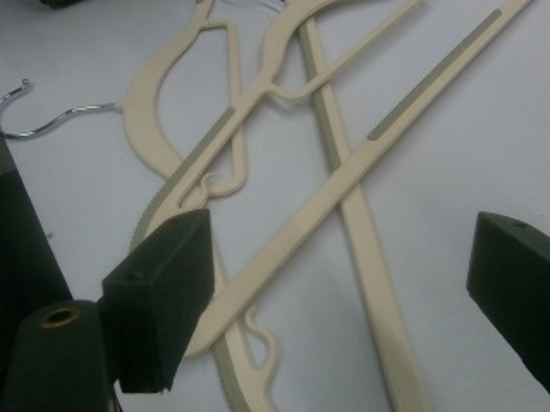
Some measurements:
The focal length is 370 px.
Estimate the camera's range to pixel x=55, y=244. [cm] A rough figure will do. Use a full sentence.
Answer:
Measured from the camera, pixel x=55, y=244 is 19 centimetres away.
From pixel x=33, y=289, how far is pixel x=55, y=244 in cm? A rough figure will do. Use a full sentence.
Answer:
The vector from pixel x=33, y=289 to pixel x=55, y=244 has a length of 8 centimetres.
Which would the camera see as farther away: pixel x=244, y=81 or pixel x=476, y=253? Use a full sentence.
Answer:
From the camera's viewpoint, the farther of pixel x=244, y=81 and pixel x=476, y=253 is pixel x=244, y=81.
What's the z-distance of pixel x=463, y=306 from the camera in cm? A rough figure will do. Use a full sentence.
Answer:
From the lens, pixel x=463, y=306 is about 15 centimetres away.
Give me the range from the camera to pixel x=437, y=278. [cm] A rough figure will do. Use a full sentence.
Answer:
In camera coordinates, pixel x=437, y=278 has a depth of 16 centimetres.
please estimate depth for pixel x=150, y=66
[cm] A rough figure will do. Use a full sentence.
Answer:
By my estimate, pixel x=150, y=66 is 26 centimetres from the camera.
